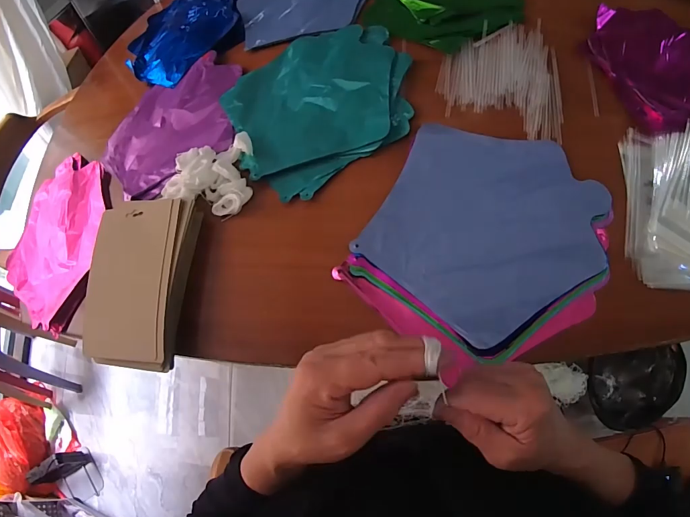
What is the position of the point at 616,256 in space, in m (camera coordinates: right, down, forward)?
(0.271, 0.005, 0.349)

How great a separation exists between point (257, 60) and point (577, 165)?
1.526ft

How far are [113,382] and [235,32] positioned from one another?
127.2 cm

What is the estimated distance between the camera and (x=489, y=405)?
0.794 ft

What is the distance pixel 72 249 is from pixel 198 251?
221mm

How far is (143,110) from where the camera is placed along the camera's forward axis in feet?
1.83

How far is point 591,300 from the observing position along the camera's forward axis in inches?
13.37

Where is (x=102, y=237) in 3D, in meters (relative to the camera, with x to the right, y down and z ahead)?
(-0.294, -0.017, 0.433)

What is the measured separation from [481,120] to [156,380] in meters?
1.28

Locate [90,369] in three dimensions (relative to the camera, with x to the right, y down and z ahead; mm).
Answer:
(-998, 453, 1339)

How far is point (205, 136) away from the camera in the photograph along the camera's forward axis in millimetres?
501

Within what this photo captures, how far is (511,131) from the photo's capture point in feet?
1.40

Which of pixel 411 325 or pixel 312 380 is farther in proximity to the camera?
pixel 411 325

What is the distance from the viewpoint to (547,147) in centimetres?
40.6

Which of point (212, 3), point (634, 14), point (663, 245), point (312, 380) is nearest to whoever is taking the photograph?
point (312, 380)

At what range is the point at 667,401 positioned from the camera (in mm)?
706

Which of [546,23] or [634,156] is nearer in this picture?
[634,156]

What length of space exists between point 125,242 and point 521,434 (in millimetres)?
430

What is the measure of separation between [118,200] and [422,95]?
437 millimetres

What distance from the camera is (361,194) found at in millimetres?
434

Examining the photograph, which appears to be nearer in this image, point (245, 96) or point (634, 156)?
point (634, 156)

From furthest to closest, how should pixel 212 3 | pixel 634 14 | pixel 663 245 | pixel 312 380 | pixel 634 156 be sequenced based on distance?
pixel 212 3 → pixel 634 14 → pixel 634 156 → pixel 663 245 → pixel 312 380

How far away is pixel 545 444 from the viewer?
0.24m
